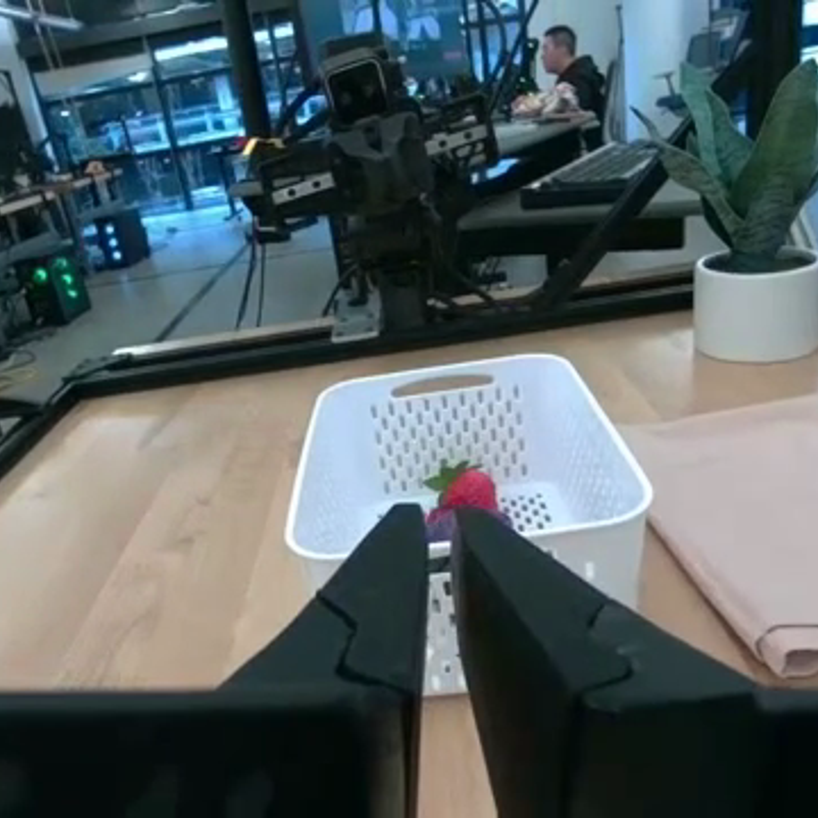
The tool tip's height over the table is 0.19 m.
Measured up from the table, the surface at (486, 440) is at 0.04 m.
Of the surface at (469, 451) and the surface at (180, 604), the surface at (180, 604) is lower.
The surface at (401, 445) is 0.04 m above the table.
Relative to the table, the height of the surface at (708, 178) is 0.14 m.
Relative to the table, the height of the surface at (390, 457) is 0.04 m.
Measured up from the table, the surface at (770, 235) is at 0.09 m.
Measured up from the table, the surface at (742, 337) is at 0.02 m.
